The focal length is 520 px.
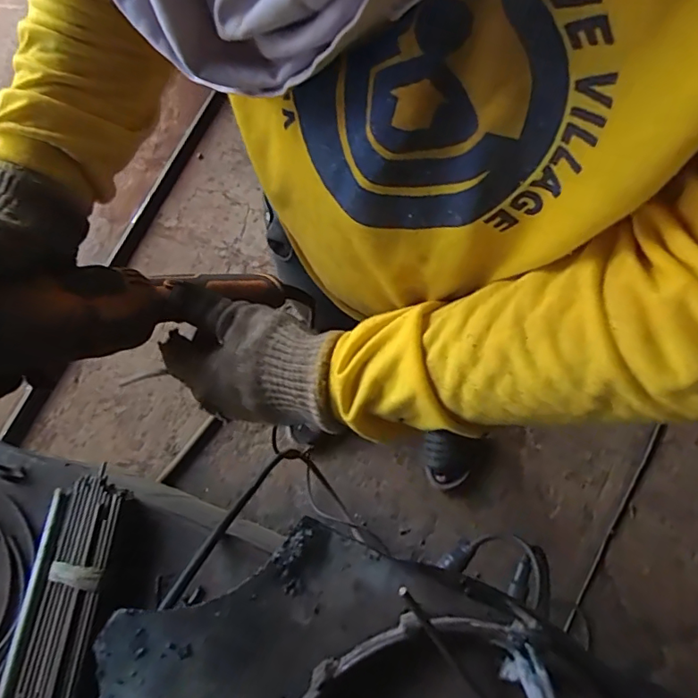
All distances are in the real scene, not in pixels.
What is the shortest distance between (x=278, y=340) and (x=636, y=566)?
117.5cm

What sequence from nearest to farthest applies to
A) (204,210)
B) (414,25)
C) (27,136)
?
(414,25)
(27,136)
(204,210)

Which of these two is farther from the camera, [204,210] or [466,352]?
[204,210]

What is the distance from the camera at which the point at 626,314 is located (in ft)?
0.71

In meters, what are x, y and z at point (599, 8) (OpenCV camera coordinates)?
(0.074, -0.101, 0.150)

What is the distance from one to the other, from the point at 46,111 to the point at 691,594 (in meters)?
1.44

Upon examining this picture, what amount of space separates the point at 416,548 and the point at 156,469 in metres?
0.59

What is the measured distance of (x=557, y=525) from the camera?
46.14 inches

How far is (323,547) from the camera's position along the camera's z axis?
34.6 centimetres

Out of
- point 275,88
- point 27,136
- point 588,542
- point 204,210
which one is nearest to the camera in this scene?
point 275,88

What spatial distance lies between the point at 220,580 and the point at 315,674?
0.36 metres

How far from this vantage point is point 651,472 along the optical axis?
1222 mm

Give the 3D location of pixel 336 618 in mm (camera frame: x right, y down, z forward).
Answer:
(-8, 168, 338)

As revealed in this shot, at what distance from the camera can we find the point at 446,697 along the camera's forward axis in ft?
1.08

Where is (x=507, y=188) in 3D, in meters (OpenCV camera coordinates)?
(0.070, -0.071, 0.228)

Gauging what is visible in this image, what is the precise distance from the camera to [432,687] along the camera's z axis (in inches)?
13.04

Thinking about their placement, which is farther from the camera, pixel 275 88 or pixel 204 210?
pixel 204 210

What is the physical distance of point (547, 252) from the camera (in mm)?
238

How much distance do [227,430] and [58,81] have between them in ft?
3.12

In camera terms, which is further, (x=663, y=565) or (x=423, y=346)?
(x=663, y=565)

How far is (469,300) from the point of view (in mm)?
276

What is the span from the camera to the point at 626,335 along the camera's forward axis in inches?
8.54

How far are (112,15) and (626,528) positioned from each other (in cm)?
130.5
